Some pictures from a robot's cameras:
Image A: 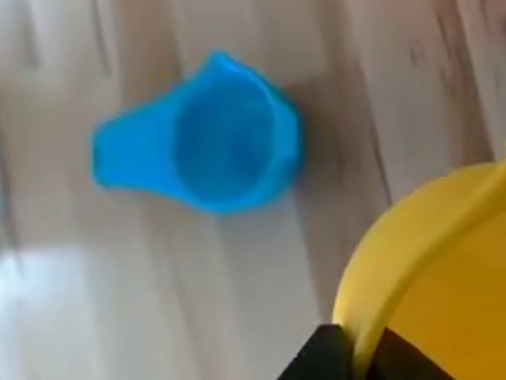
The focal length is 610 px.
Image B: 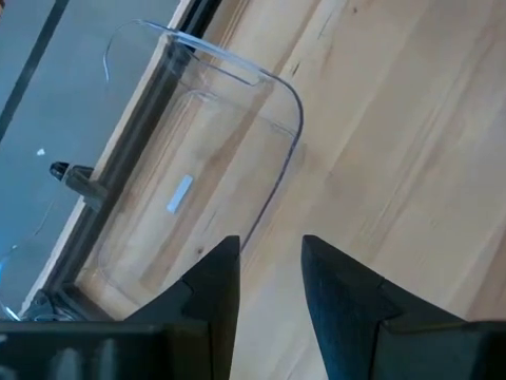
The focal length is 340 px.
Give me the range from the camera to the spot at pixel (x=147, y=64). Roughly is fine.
36cm
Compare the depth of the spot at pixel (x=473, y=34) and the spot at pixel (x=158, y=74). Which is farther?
the spot at pixel (x=158, y=74)
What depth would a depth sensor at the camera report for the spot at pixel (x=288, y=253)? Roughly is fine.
31cm
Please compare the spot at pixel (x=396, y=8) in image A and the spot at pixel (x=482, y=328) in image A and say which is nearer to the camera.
the spot at pixel (x=482, y=328) in image A
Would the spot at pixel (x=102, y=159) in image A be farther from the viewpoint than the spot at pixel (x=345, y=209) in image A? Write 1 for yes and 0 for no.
1
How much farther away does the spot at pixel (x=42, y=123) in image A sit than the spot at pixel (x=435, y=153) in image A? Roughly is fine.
11cm
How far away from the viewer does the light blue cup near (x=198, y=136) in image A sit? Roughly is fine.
28cm
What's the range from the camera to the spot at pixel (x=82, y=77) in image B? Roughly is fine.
148cm
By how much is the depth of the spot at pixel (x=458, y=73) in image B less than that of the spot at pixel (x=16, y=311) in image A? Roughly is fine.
8cm
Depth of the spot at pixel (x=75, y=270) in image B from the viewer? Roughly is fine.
37cm
